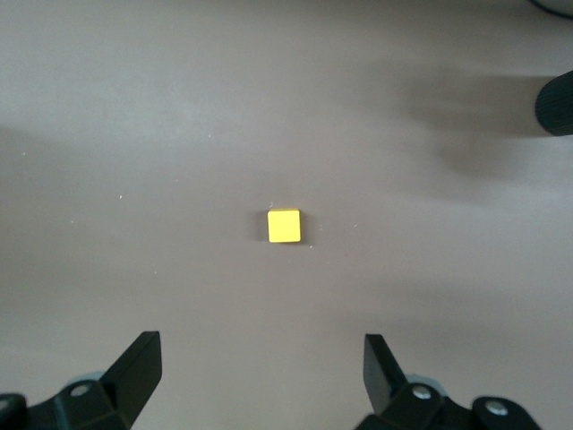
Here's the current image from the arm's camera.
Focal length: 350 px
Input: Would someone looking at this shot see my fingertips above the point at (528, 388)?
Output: yes
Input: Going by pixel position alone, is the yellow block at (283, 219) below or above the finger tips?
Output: above
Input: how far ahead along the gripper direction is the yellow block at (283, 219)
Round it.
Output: 0.40 m
